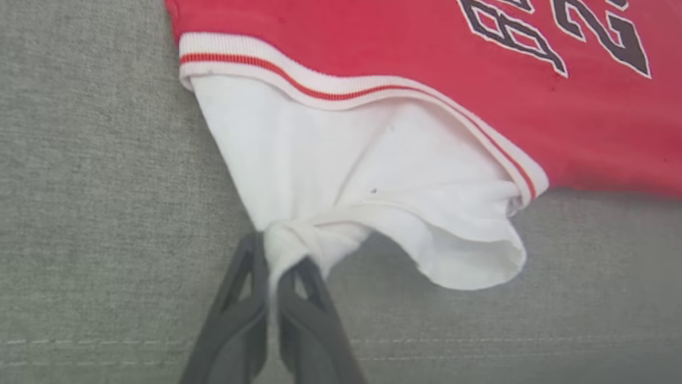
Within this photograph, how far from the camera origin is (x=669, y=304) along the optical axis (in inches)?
10.19

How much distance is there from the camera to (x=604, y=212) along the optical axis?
24.6 cm

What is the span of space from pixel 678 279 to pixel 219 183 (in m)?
0.273

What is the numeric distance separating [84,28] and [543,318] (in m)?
0.229

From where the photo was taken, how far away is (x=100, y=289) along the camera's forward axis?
12.4 cm

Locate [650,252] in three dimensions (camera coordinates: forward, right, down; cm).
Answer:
(25.9, 17.6, 3.5)

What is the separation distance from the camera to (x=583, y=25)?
285 mm

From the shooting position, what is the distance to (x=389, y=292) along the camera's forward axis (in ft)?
0.566

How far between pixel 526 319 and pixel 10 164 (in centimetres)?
21.6

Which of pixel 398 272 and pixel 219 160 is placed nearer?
pixel 219 160

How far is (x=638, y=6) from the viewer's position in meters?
0.335

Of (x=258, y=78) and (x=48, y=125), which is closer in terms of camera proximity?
(x=48, y=125)

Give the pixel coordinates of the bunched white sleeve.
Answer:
(345, 172)

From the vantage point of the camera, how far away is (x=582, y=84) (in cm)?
25.6

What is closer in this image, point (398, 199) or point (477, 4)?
point (398, 199)

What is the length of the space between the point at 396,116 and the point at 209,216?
3.37 inches

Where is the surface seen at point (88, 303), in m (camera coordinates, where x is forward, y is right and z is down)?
(0.122, -0.077, 0.034)

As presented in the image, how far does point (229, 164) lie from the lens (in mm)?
142
